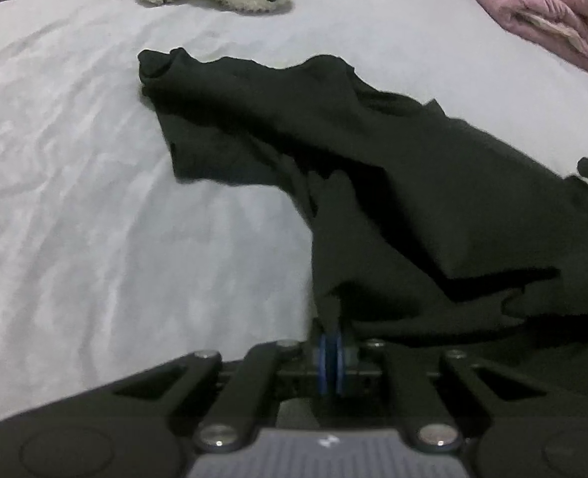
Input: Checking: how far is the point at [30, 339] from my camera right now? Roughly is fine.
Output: Approximately 15 cm.
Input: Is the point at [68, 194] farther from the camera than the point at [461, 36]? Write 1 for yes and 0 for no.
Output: 0
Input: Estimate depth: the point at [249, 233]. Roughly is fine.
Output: Approximately 21 cm.
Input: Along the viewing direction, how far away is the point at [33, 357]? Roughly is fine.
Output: Approximately 14 cm.
